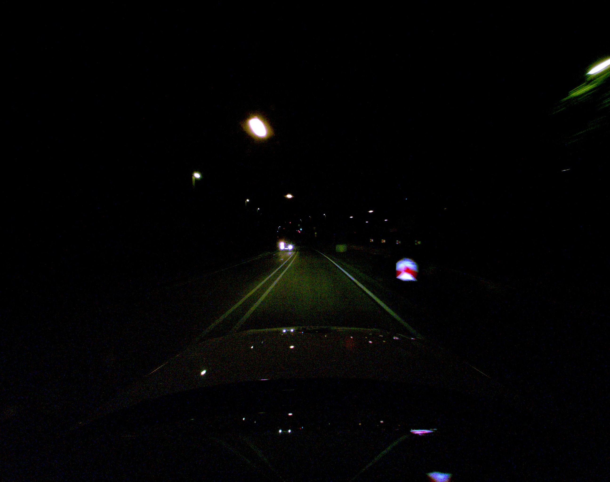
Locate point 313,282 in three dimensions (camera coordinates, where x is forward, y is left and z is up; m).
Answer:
(8.43, -0.17, -1.57)

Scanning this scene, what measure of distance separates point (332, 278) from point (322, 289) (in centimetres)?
222

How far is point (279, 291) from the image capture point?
7.01 meters

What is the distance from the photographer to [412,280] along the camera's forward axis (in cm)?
669

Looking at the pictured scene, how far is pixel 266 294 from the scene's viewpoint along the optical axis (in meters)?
6.76

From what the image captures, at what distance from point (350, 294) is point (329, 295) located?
0.64 metres

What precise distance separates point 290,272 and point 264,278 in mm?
1931

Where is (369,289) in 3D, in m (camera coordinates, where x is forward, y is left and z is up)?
(7.12, -1.88, -1.53)

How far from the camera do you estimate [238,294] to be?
22.1ft

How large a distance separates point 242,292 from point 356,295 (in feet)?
11.3

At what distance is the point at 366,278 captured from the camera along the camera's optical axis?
8.68 metres

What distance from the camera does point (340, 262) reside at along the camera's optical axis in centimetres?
1576

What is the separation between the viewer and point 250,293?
6.78 meters

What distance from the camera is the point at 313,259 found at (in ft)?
65.3

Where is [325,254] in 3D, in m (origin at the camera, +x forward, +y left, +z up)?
(26.07, -1.84, -1.68)

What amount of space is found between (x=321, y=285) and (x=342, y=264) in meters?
6.87

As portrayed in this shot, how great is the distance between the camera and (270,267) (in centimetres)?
1368
